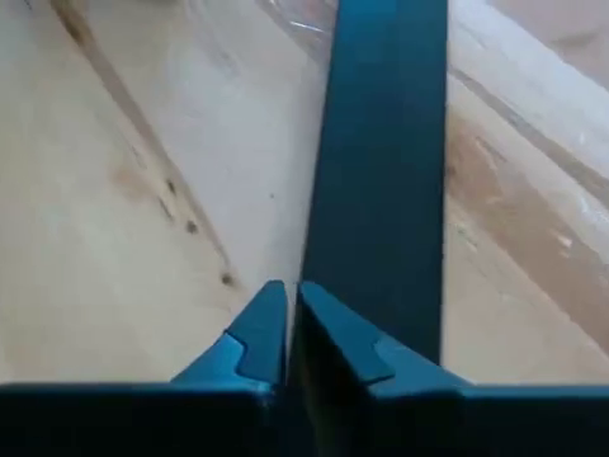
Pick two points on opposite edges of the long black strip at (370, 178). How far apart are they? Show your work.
Actual size ≈ 5.1 cm
Opposite edges: (314, 178), (441, 180)
Size in the image = √((441 − 314)² + (180 − 178)²) = 127 px
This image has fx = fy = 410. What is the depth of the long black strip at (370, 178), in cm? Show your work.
Depth = focal length × actual size ÷ size in the image = 410 × 5.1 ÷ 127 = 16.5 cm
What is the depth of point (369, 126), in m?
0.173
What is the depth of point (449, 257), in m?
0.156
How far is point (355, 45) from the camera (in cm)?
18.9
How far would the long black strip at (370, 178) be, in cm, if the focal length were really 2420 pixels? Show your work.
Depth = focal length × actual size ÷ size in the image = 2420 × 5.1 ÷ 127 = 97.2 cm
